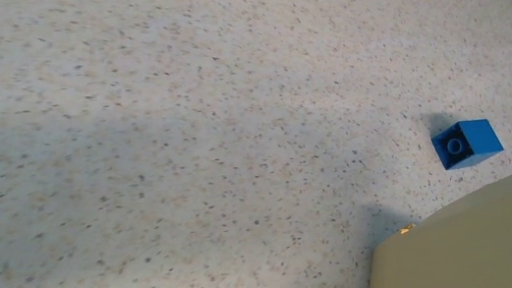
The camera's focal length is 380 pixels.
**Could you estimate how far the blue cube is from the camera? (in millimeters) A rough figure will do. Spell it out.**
Three hundred sixteen millimetres

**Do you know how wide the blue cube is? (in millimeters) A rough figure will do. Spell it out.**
Thirty-two millimetres

